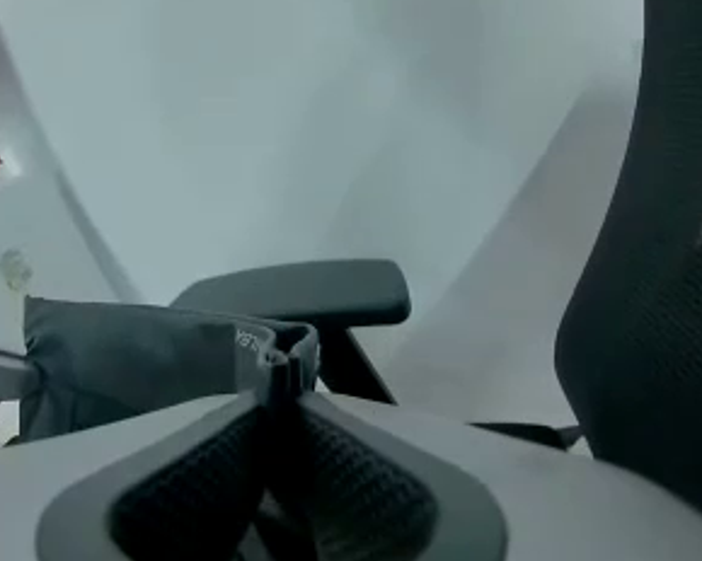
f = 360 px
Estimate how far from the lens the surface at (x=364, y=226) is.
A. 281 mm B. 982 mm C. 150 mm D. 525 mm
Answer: D. 525 mm
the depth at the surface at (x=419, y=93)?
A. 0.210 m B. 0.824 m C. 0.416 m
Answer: C. 0.416 m
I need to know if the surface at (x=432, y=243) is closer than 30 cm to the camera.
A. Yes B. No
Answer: B. No
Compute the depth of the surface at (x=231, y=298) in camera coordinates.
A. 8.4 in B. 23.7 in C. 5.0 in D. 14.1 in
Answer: D. 14.1 in
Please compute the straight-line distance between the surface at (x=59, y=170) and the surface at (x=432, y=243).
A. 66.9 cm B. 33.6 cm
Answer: A. 66.9 cm
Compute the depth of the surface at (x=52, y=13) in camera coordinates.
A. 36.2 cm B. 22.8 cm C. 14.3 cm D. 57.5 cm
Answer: A. 36.2 cm
